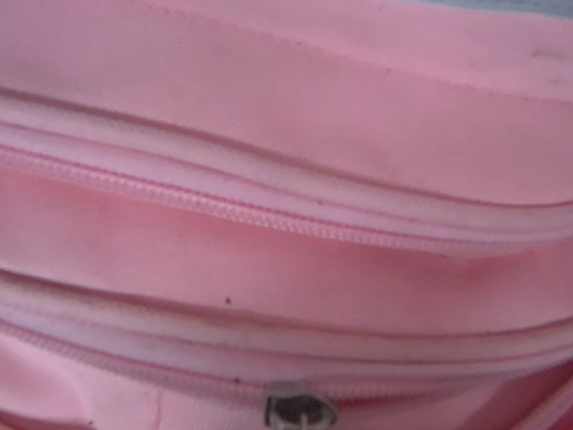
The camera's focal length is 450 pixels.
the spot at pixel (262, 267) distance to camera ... 9.1 cm
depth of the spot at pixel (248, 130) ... 9.1 cm
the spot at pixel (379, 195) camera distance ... 9.2 cm
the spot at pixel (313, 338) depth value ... 8.9 cm
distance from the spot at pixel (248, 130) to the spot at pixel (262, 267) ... 2.6 cm
